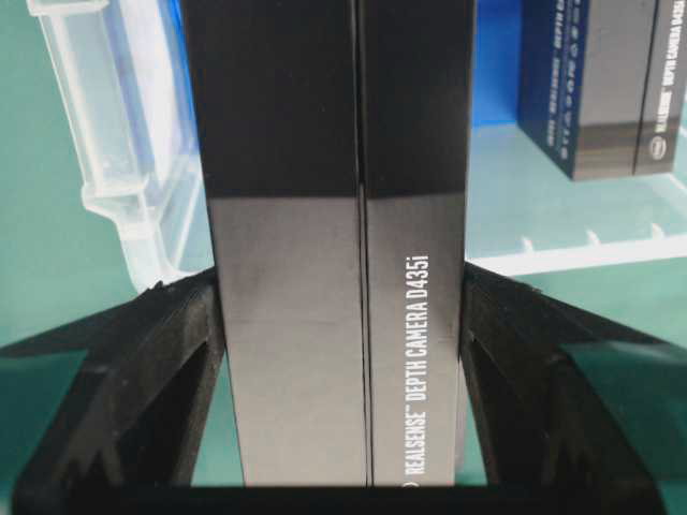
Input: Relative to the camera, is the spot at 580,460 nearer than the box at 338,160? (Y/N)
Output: Y
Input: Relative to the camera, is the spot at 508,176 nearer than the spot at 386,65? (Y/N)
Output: N
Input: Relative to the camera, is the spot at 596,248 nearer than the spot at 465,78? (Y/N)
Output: N
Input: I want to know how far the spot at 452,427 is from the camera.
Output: 16.4 centimetres
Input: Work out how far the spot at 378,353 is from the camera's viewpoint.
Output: 15.6 centimetres
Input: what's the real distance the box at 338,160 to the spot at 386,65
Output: 2.1 centimetres
